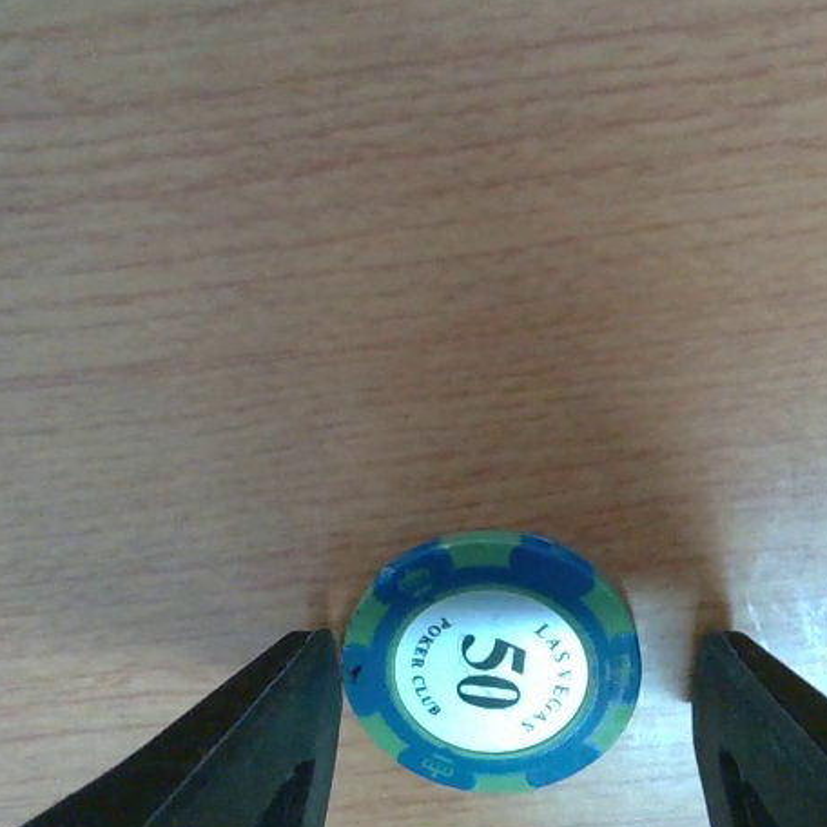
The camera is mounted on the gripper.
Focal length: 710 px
the blue-green poker chip at (492, 650)_width: 4 cm
camera range to the blue-green poker chip at (492, 650): 9 cm
